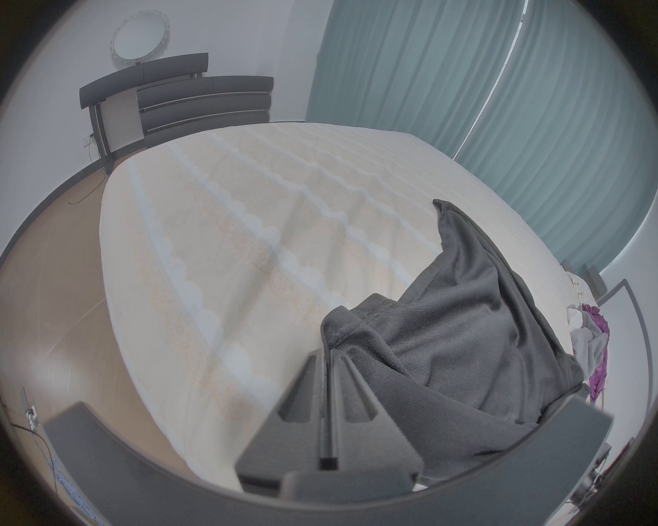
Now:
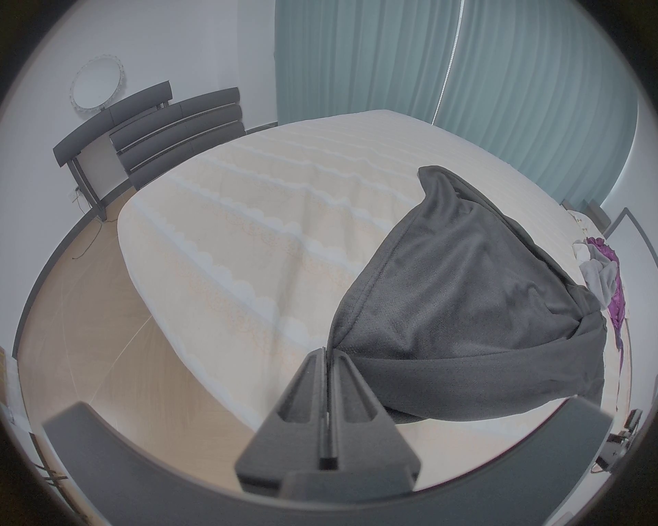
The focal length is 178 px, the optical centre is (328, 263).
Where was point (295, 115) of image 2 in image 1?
[321, 119]
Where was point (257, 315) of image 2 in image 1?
[198, 331]
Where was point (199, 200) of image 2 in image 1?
[186, 178]
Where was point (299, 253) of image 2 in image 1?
[269, 267]
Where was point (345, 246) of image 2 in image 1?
[326, 270]
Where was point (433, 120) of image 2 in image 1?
[455, 155]
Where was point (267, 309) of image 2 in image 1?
[211, 327]
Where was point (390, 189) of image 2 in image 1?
[395, 214]
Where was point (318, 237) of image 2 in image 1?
[297, 251]
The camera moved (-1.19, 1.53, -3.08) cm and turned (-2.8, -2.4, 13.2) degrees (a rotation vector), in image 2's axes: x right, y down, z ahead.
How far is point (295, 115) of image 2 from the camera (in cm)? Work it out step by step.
Match in image 1: (321, 119)
Lens distortion: too large to triangulate
Depth ≈ 158.5 cm
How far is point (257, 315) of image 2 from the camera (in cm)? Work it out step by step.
Match in image 1: (198, 331)
Lens distortion: too large to triangulate
Depth ≈ 12.9 cm
